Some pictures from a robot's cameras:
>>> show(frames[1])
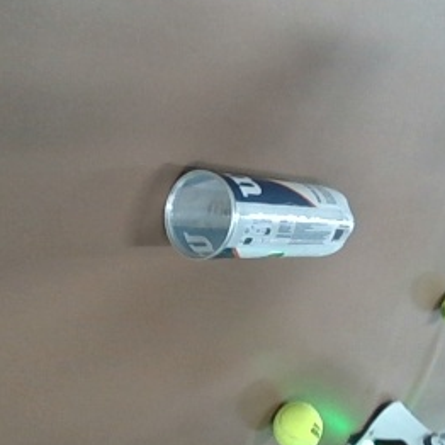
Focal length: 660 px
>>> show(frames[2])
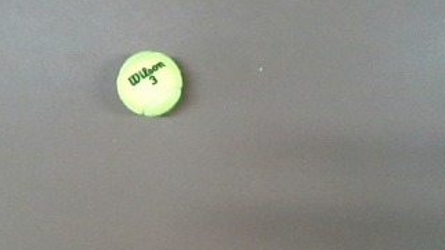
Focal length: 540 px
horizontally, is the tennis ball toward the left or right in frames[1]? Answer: right
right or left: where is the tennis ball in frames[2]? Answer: left
